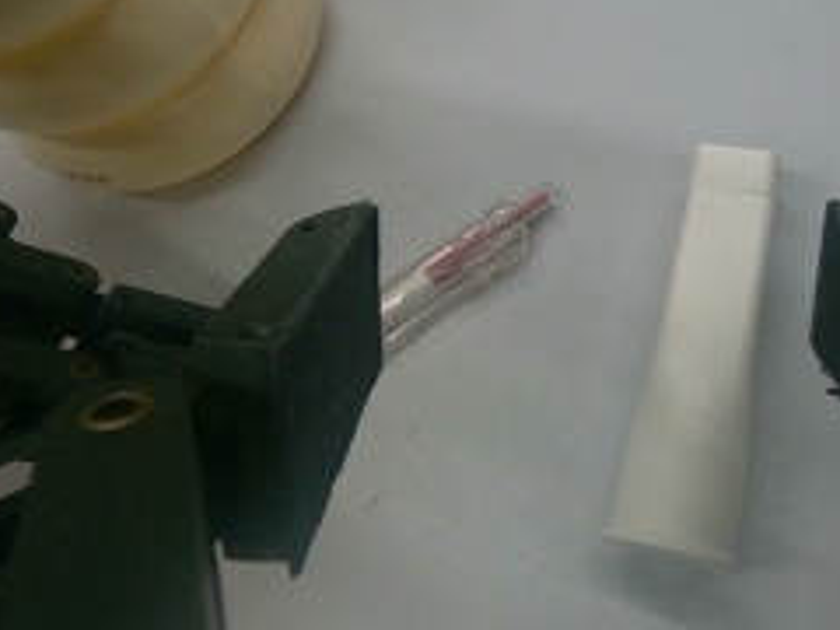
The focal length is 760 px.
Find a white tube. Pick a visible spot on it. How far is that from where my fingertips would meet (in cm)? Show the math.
Where the fingertips would meet: at (590, 267), depth ≈ 11.2 cm
White tube: at (684, 481), depth ≈ 14.1 cm
Ahead = object depth - fingertip depth = 14.1 - 11.2 = 2.9 cm
Right of the fingertips ≈ 2.0 cm
Down from the fingertips ≈ 4.2 cm
Total distance = sqrt(ahead^2 + right^2 + down^2) = sqrt(2.9^2 + 2.0^2 + 4.2^2) = 5.5 cm
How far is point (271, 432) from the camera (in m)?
0.068
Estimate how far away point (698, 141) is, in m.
0.197
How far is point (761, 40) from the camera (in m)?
0.207
